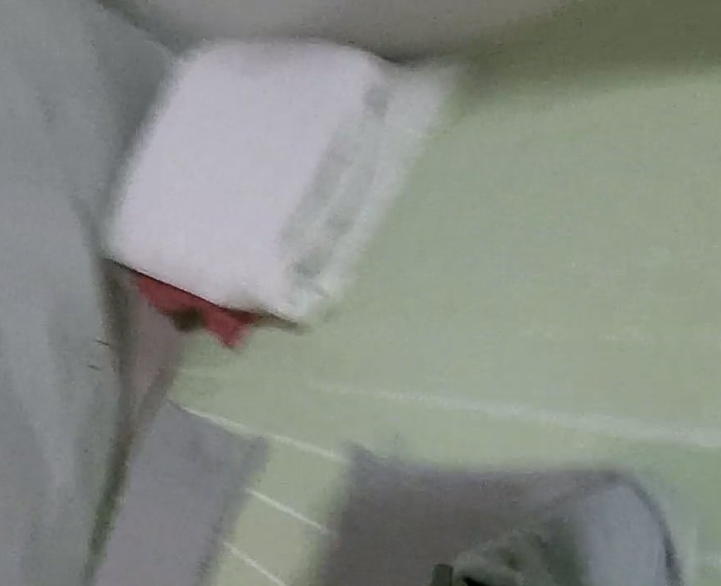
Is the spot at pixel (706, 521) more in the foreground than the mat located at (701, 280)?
yes
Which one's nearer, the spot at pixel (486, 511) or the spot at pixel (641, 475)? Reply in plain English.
Pretty sure it's the spot at pixel (641, 475).
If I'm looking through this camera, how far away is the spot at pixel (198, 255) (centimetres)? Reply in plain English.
Looks like 51.6 centimeters.
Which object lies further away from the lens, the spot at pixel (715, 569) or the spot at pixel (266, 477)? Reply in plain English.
The spot at pixel (266, 477) is farther.
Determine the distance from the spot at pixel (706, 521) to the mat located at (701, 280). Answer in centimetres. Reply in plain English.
9.3 centimeters or so.
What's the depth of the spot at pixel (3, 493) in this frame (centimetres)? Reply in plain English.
Close to 48.4 centimeters.
